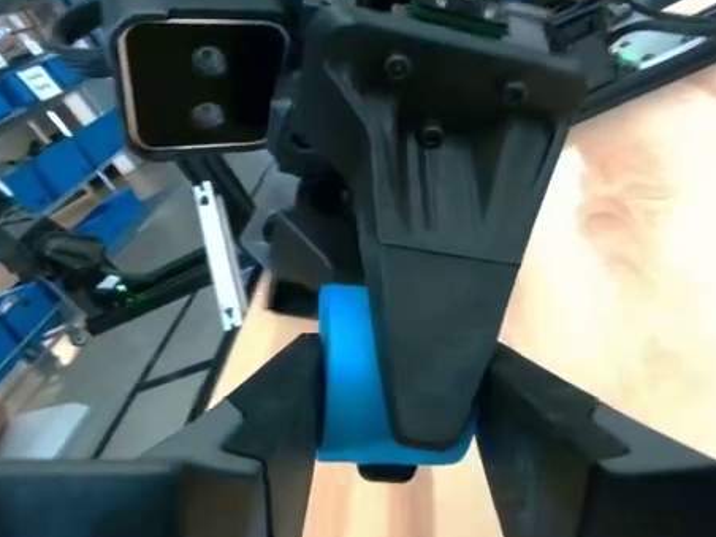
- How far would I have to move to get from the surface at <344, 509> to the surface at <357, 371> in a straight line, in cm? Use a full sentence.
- The 3D distance between the surface at <344, 509> and the surface at <357, 371> comes to 19.5 centimeters.
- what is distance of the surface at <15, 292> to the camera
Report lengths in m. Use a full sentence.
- The surface at <15, 292> appears at a camera distance of 3.207 meters.
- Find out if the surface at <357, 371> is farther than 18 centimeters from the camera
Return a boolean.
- False
